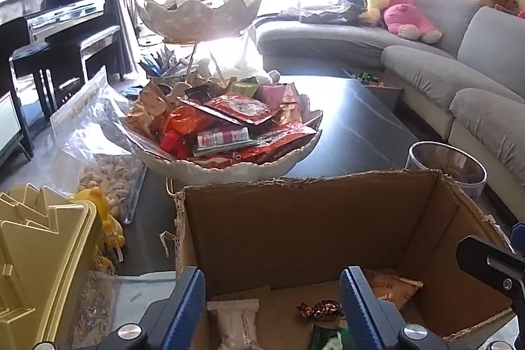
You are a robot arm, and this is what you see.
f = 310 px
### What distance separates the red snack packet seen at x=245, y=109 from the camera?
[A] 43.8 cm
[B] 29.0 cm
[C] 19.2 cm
[A] 43.8 cm

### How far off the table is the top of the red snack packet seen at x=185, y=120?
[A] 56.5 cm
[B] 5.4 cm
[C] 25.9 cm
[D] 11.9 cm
[D] 11.9 cm

